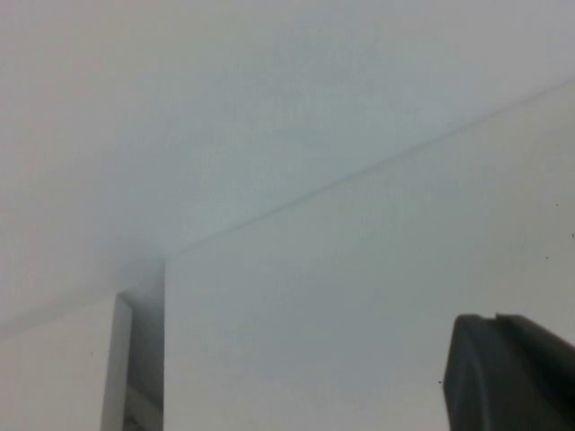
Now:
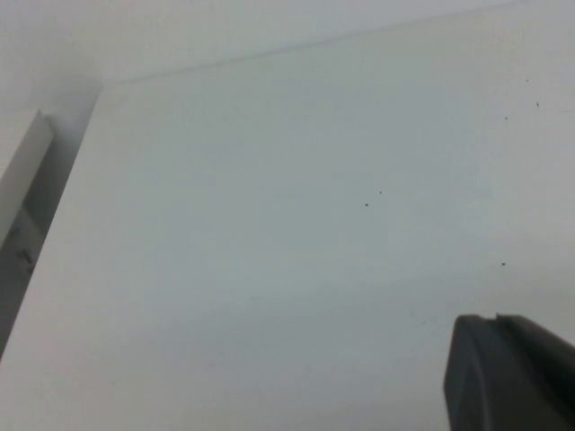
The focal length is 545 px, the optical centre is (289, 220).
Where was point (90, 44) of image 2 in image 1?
[150, 230]
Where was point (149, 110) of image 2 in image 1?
[218, 281]
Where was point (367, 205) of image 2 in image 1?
hidden
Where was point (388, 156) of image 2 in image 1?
hidden
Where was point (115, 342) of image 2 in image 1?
out of view
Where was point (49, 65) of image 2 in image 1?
[119, 254]
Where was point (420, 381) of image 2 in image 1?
out of view
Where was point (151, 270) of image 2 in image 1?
out of view
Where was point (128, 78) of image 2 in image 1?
[188, 246]
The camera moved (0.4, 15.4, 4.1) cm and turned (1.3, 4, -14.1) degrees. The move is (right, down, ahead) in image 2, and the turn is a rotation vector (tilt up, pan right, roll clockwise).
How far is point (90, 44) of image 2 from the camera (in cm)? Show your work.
Match in image 1: (150, 230)
Lens distortion: small
Corrected for the turn = (150, 230) rotated by (-1.3, -4, 14.1) degrees = (109, 203)
Shift in y = 203 − 44 = 159 px
Pixels from centre = 203 − 220 = -17 px
Depth = (focal length × move down − pixels from centre × move ahead) / shift = (545 × 15.4 − (-17) × 4.1) / 159 = (8393 − (-69.7)) / 159 = 8462.7 / 159 = 53.2 cm
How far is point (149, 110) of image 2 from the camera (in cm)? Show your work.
Match in image 1: (218, 281)
Lens distortion: small
Corrected for the turn = (218, 281) rotated by (-1.3, -4, 14.1) degrees = (165, 270)
Shift in y = 270 − 110 = 160 px
Pixels from centre = 270 − 220 = 50 px
Depth = (focal length × move down − pixels from centre × move ahead) / shift = (545 × 15.4 − 50 × 4.1) / 160 = (8393 − 205) / 160 = 8188 / 160 = 51.2 cm
